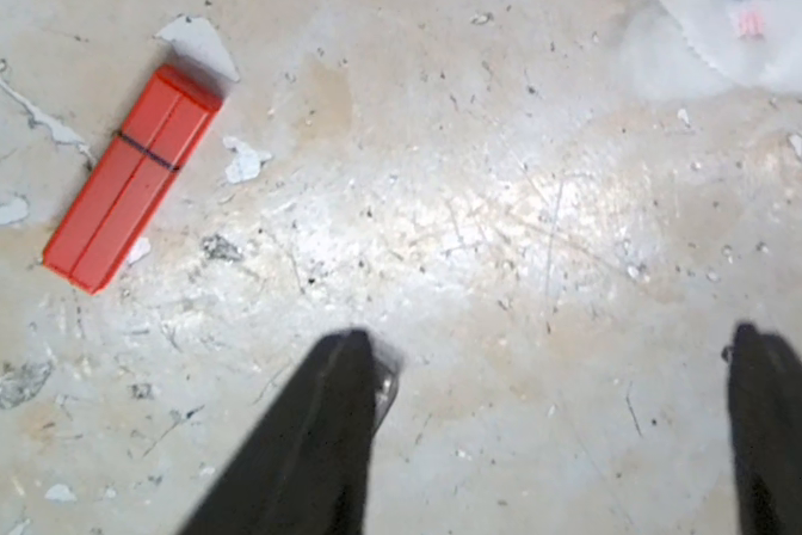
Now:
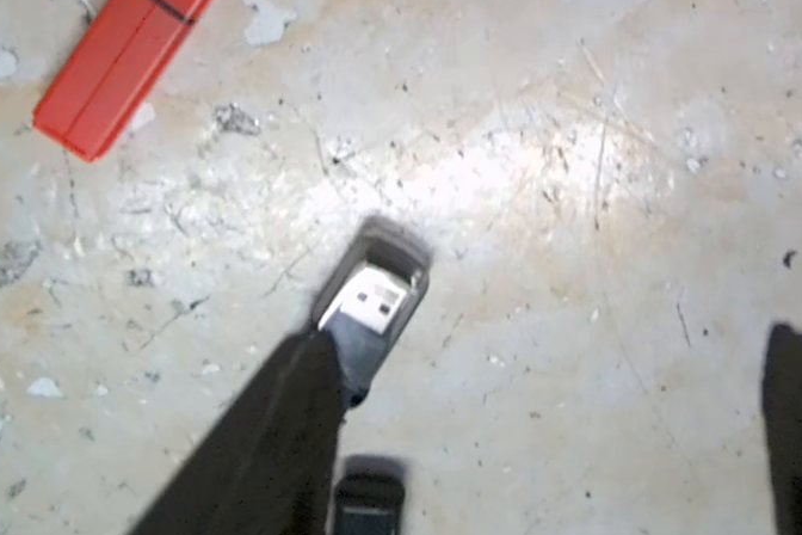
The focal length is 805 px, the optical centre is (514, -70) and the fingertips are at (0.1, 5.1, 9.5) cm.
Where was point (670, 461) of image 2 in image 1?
out of view
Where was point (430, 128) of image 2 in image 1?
[393, 248]
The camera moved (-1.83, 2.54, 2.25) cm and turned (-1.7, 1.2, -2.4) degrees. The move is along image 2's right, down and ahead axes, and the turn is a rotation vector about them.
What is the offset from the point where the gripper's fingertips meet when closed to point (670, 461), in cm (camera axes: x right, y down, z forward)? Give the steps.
Match in image 1: out of view, so can't triangulate
Depth by eye ~ 20.3 cm
Right of the camera ~ 3.9 cm
Down from the camera ~ 12.5 cm
Offset = (right, down, depth) - fingertips = (3.9, 12.5, 20.3) - (0.1, 5.1, 9.5) = (3.8, 7.4, 10.8) cm
Between the fingers? no
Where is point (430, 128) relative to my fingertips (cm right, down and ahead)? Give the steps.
Match in image 1: (393, 248)
Lens distortion: small, but non-square pixels can throw off triangulation
Depth by eye ~ 18.1 cm
Right of the camera ~ -1.9 cm
Down from the camera ~ 4.2 cm
Offset = (right, down, depth) - fingertips = (-1.9, 4.2, 18.1) - (0.1, 5.1, 9.5) = (-2.0, -0.9, 8.6) cm
Between the fingers? no
